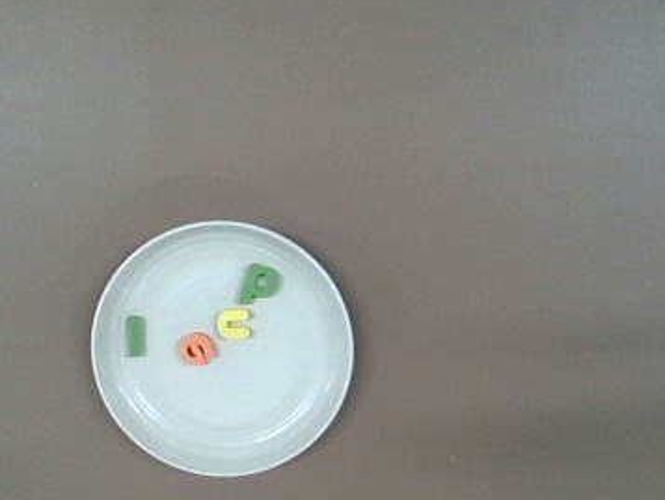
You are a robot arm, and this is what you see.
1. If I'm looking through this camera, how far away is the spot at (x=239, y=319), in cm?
About 55.3 cm.
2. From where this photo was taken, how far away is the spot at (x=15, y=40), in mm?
Somewhere near 533 mm.
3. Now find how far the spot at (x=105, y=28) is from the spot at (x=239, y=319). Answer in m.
roughly 0.236 m
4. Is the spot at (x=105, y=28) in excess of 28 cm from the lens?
yes
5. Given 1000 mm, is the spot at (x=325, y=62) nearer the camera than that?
yes
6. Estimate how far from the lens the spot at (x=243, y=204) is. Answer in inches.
The camera is 21.7 in from the spot at (x=243, y=204).
